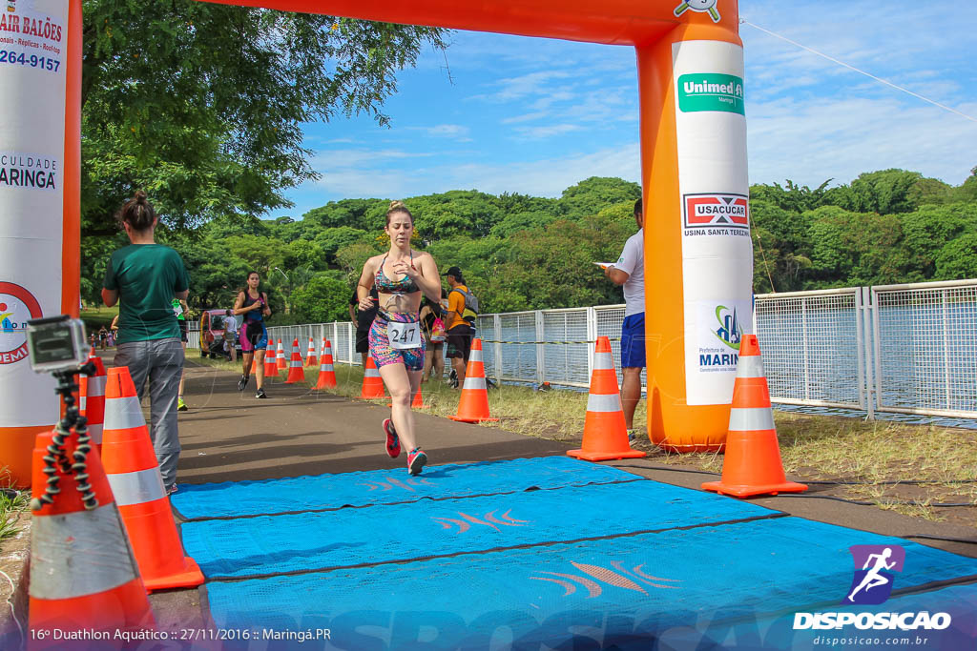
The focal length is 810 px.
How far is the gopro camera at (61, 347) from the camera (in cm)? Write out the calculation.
Edge pixels: (27, 343), (87, 344)
Physical size ≈ 16.3 cm
Size in the image = √((87 − 27)² + (344 − 343)²) = 60 px
Distance from the camera = focal length × physical size / size in the image = 810 × 16.3 / 60 = 220.1 cm
